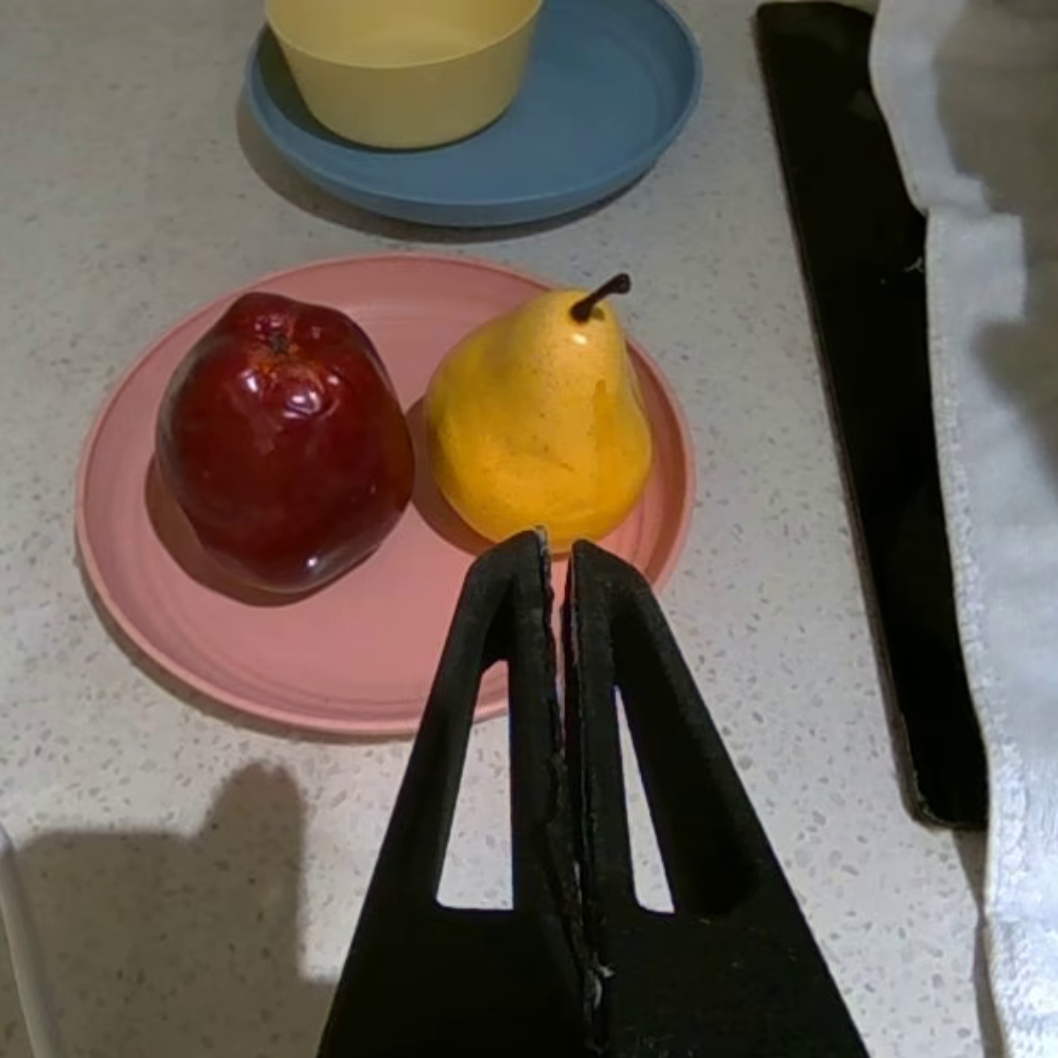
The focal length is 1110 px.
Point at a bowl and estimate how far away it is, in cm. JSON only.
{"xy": [436, 91], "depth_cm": 46.9}
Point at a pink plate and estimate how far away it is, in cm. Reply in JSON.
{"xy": [322, 660], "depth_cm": 35.2}
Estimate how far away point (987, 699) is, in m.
0.338
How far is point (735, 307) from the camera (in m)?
0.454
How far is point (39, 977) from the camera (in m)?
0.303
